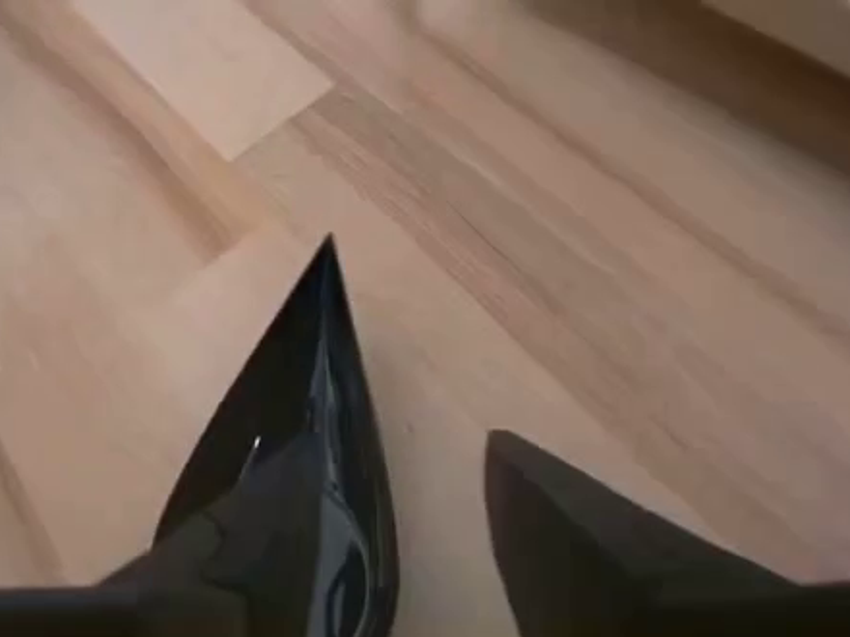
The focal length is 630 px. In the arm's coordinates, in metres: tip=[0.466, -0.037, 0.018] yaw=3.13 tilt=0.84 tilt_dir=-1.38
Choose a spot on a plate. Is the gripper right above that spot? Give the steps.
Plate: at (296, 481)
Where the gripper would land: (429, 499)
Offset right in the image ≈ -0.012 m
Offset up in the image ≈ -0.010 m (measured parallel to the ground, though from here the point appears above the landing spot)
Image right, in the arm's axes = (cos(yaw), sin(yaw)) = (cos(3.13), sin(3.13)) = (-1.000, 0.012)
Image up, in the arm's axes = (-sin(yaw), cos(yaw)) = (-0.012, -1.000)
Move = offset right × image right + offset up × image up = -0.012 × (-1.000, 0.012) + (-0.010) × (-0.012, -1.000) = (0.012, 0.010) m
Target = tip + move = (0.466, -0.037) + (0.012, 0.010) = (0.478, -0.027) m
Distance to move = √(0.012² + 0.010²) = 0.016 m
Lined up (within 0.02 m)? 0.016 < 0.02, so yes
